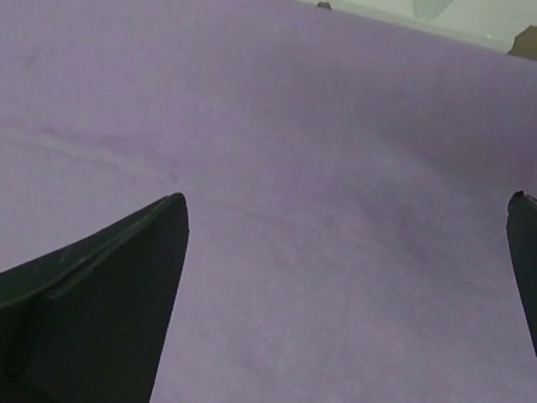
> if the hand moves 8.2cm straight ahead, does it still fall short of the lavender cloth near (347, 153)
no
